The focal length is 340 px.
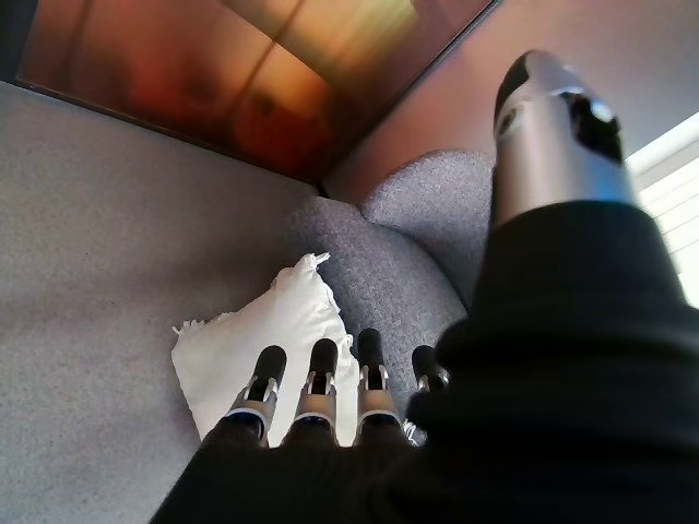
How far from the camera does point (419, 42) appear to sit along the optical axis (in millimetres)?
1230

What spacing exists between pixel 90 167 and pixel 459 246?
1058 millimetres

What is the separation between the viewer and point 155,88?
971mm

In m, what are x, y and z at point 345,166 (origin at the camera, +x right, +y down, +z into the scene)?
(-0.008, -0.484, 1.596)

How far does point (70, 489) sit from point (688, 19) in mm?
1750

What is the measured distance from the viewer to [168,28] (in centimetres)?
86.0

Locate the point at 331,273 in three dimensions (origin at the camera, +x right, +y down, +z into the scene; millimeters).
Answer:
(-33, 10, 708)

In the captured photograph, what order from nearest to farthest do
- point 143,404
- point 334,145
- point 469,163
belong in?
point 143,404 < point 469,163 < point 334,145

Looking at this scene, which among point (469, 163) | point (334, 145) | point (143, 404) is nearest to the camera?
point (143, 404)

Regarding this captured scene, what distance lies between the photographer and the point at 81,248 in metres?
0.748

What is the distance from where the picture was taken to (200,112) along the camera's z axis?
1.096 m

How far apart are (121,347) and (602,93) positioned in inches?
57.39

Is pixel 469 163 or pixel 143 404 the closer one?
pixel 143 404

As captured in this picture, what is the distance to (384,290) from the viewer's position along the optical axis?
0.736 metres

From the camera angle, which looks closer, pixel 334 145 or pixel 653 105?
pixel 653 105

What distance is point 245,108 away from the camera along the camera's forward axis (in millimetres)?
1158

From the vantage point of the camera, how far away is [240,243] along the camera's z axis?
3.567 feet

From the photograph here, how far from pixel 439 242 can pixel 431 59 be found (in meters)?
0.746

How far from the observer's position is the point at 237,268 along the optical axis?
103.1cm

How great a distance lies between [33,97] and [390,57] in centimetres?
107.2

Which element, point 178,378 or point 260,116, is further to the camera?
point 260,116

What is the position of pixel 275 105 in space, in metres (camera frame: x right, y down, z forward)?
(-0.253, -0.578, 1.198)

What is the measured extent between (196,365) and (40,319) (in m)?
0.292
